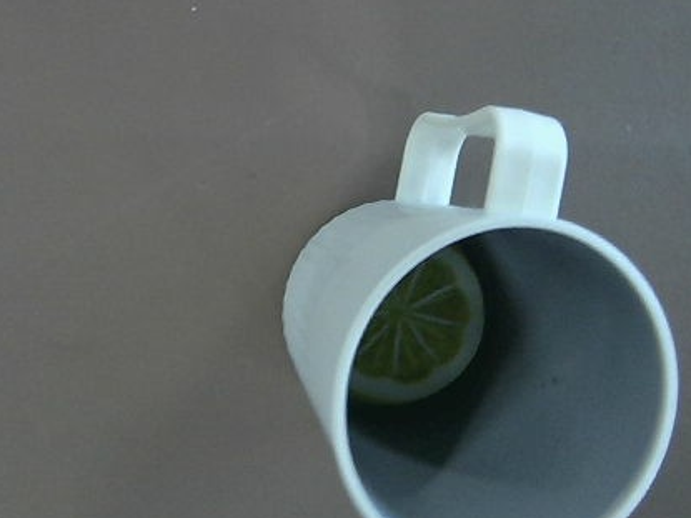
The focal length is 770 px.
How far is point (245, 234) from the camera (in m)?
0.267
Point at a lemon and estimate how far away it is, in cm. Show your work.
Pixel: (420, 338)
Edges: (378, 403), (468, 267)
Size in pixels = sqrt((468 - 378)^2 + (403 - 267)^2) = 163 px
Physical size: about 5.3 cm
Distance = focal length * physical size / size in pixels = 770 * 5.3 / 163 = 25.0 cm
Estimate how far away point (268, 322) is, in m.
0.268
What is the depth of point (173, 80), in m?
0.263
